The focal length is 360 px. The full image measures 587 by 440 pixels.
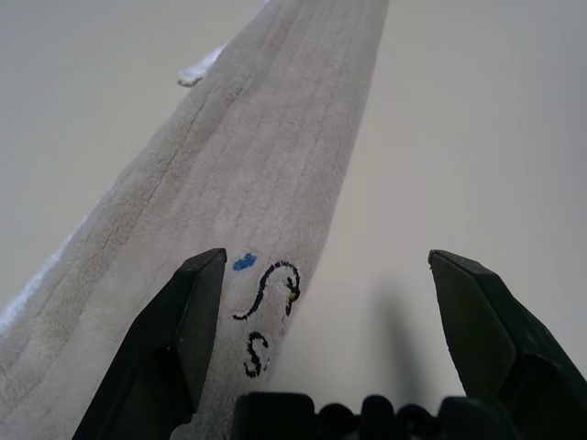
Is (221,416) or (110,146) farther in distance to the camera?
(110,146)

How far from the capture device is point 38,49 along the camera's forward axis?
27.4 cm

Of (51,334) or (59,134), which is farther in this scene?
(59,134)

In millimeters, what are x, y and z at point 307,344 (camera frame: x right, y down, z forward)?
(5, 47, 141)

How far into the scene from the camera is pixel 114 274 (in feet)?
0.513

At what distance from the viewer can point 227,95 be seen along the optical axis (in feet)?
0.713

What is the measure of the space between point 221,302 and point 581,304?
146 millimetres

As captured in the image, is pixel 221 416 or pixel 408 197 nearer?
pixel 221 416

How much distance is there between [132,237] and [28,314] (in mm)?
51

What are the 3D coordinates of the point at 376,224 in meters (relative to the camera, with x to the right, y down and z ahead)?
(0.039, 0.000, 0.171)

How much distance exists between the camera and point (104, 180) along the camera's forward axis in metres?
0.191

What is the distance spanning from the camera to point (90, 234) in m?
0.170

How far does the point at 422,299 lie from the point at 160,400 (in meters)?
0.110

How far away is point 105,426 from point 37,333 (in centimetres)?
11.2

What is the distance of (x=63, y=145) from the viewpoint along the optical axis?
212mm

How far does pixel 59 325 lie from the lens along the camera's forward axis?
144 millimetres

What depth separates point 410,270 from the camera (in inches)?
6.17

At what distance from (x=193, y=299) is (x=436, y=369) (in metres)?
0.097

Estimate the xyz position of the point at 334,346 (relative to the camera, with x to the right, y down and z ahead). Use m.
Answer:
(0.016, 0.048, 0.140)

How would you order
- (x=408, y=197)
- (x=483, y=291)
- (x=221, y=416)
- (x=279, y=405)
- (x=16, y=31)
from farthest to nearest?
1. (x=16, y=31)
2. (x=408, y=197)
3. (x=221, y=416)
4. (x=483, y=291)
5. (x=279, y=405)

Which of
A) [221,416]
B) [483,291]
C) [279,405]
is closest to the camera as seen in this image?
[279,405]

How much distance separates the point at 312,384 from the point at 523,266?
0.104 metres

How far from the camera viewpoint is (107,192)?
0.184 meters
